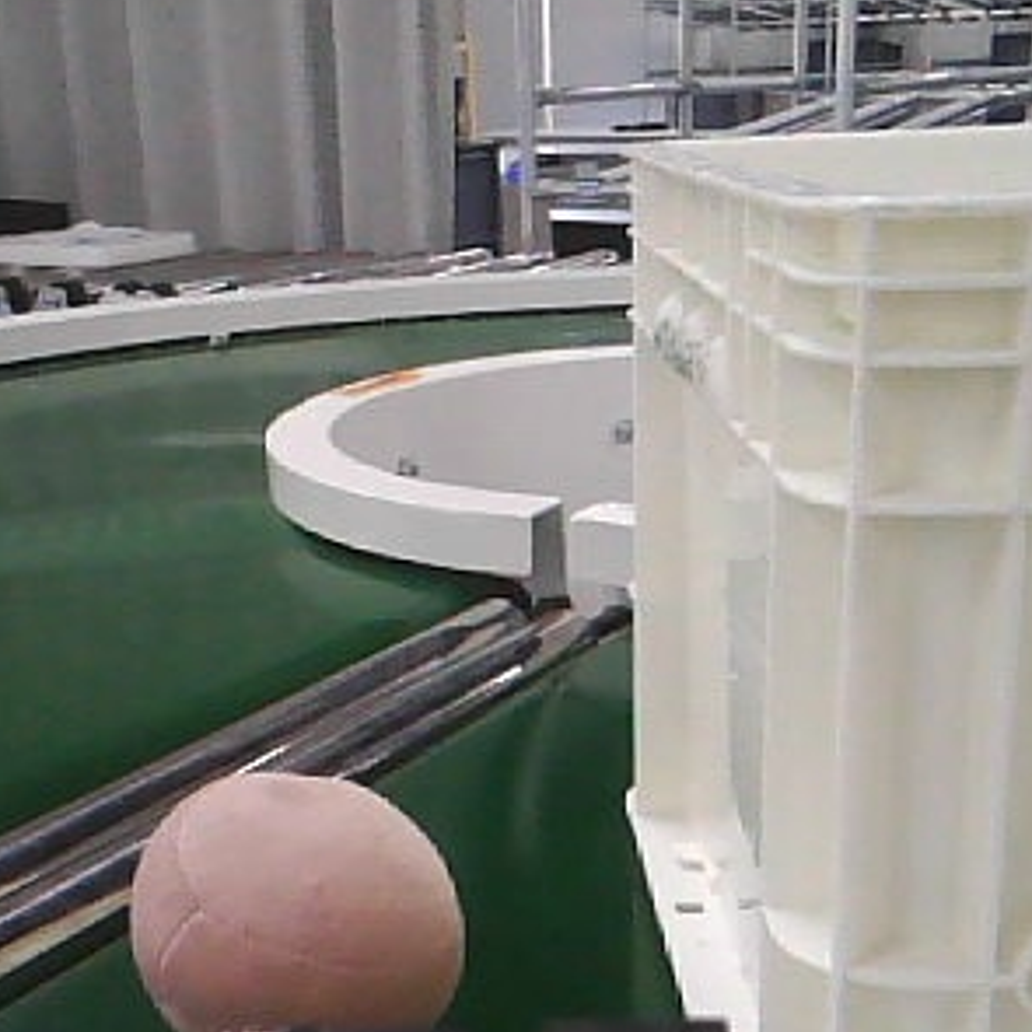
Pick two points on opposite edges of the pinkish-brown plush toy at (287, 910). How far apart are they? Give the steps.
Real size ≈ 7.4 cm
Edges: (133, 950), (445, 870)
Size in pixels = √((445 − 133)² + (950 − 870)²) = 322 px
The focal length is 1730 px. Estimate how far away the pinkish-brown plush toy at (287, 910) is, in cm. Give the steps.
Depth = focal length × real size / size in pixels = 1730 × 7.4 / 322 = 39.8 cm
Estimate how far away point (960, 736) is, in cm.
29.7
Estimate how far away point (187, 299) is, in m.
1.715
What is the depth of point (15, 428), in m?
1.273
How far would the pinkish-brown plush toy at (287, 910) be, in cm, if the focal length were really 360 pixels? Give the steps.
Depth = focal length × real size / size in pixels = 360 × 7.4 / 322 = 8.3 cm
